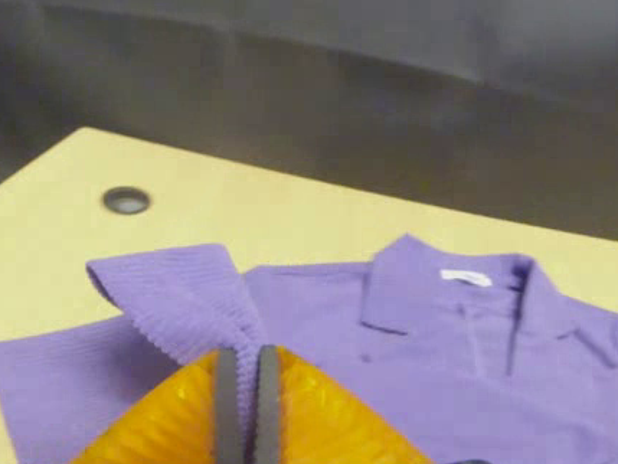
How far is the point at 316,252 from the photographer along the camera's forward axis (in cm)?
46.6

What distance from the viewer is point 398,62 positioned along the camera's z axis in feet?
1.712

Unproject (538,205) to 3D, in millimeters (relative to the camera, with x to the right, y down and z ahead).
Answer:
(337, -31, 617)

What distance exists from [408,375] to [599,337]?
8.91 inches

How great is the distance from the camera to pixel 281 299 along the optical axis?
40.1 centimetres

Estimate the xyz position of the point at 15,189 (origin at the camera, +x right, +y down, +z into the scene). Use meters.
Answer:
(-0.335, -0.044, 0.449)

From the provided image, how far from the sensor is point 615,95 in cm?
50.6

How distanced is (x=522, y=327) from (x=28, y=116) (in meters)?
0.772

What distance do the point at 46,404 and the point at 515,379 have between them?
367 millimetres

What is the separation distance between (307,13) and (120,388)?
0.504 metres

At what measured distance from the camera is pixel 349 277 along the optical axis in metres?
0.438

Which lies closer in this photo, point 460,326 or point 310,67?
point 460,326

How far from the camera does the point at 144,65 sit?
570 mm

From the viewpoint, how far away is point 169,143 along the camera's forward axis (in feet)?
2.085

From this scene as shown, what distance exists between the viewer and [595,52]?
1.568 ft

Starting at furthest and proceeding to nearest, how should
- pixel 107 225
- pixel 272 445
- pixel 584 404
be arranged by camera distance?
pixel 107 225
pixel 584 404
pixel 272 445

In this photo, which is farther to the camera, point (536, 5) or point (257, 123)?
point (257, 123)

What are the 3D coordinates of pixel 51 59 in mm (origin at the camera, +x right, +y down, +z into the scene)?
(-391, -288, 573)

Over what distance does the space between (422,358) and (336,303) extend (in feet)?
0.315

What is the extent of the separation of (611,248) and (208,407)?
2.188 ft

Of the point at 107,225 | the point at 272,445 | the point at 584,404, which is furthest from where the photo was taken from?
the point at 107,225

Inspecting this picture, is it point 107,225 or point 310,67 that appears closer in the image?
point 107,225

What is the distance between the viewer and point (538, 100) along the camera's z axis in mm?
526
